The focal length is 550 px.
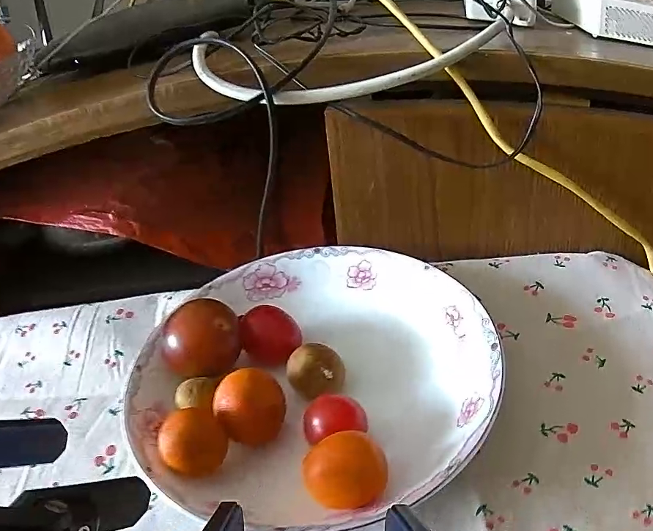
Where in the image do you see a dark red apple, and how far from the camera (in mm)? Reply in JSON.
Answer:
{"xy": [200, 337], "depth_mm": 259}

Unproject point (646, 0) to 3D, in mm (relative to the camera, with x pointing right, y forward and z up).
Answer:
(249, 346, 228)

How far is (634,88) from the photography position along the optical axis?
277 millimetres

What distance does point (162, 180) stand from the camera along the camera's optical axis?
419 mm

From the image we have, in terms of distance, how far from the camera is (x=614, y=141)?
0.945 ft

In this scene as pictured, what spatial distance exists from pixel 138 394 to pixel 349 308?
0.126 m

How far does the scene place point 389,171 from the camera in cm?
32.7

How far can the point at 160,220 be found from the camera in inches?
15.79

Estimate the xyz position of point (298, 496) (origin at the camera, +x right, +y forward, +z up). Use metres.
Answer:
(-0.012, 0.216, -0.097)

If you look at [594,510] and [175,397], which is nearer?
[594,510]

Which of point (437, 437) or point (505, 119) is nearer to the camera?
point (437, 437)

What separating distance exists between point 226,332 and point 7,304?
0.292 metres

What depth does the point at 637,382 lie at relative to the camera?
246 millimetres

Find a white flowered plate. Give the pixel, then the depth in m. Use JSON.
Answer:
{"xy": [423, 323], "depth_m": 0.283}

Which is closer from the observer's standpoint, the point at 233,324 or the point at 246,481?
the point at 246,481

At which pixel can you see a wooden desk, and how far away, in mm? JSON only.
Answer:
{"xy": [570, 176], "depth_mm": 303}

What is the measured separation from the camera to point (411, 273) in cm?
29.8

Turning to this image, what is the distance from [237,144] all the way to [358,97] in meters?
0.199

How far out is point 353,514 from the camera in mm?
194
